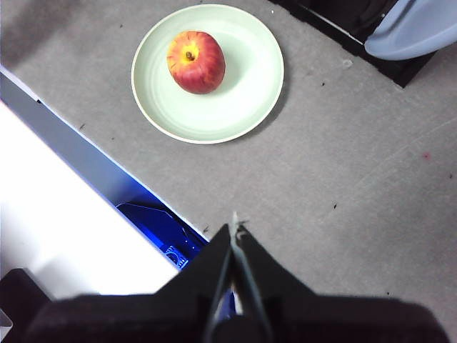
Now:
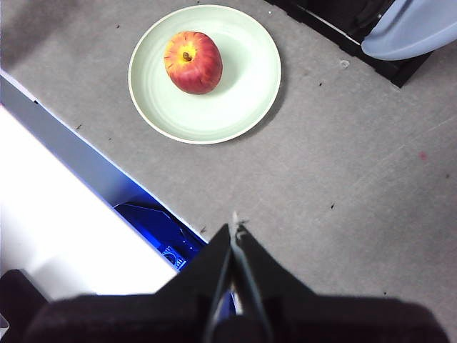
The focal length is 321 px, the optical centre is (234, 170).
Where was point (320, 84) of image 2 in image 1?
[323, 84]
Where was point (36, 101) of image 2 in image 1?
[38, 101]
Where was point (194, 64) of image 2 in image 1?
[197, 64]
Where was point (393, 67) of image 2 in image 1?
[397, 67]
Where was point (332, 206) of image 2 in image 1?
[335, 206]
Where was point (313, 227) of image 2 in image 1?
[316, 227]
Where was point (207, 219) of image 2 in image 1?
[210, 218]
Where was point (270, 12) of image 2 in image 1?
[273, 11]
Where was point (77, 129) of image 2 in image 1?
[80, 129]
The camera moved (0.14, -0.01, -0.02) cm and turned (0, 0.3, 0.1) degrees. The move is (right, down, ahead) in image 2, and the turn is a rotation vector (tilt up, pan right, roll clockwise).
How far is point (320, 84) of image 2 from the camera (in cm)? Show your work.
Match in image 1: (323, 84)
Lens distortion: small
With the camera's turn undone = (323, 84) rotated by (0, -0.3, -0.1) degrees = (321, 84)
Disparity in x = 321 - 320 = 1 px, too small to triangulate
Depth by eye ≈ 43.9 cm
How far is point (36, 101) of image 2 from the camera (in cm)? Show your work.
Match in image 1: (38, 101)
Lens distortion: small
With the camera's turn undone = (38, 101) rotated by (0, -0.3, -0.1) degrees = (36, 101)
Disparity in x = 36 - 36 = 0 px, too small to triangulate
Depth by eye ≈ 44.6 cm
